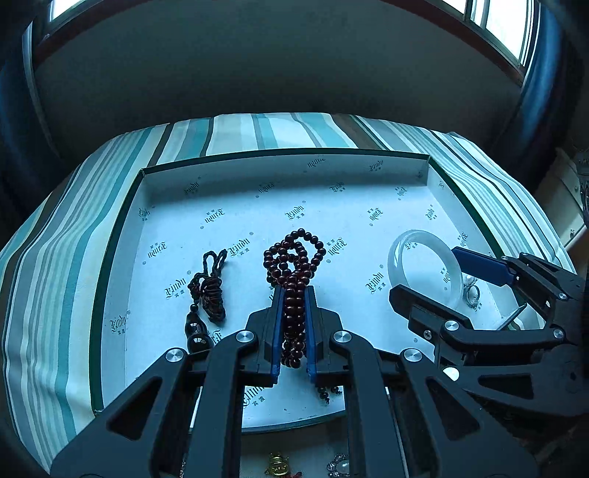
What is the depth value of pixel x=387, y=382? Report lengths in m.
0.060m
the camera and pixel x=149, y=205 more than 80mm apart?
yes
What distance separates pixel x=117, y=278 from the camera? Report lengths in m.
0.127m
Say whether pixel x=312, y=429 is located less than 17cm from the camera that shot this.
yes
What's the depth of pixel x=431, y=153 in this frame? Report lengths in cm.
35.5cm
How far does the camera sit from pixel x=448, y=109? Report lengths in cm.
63.6cm
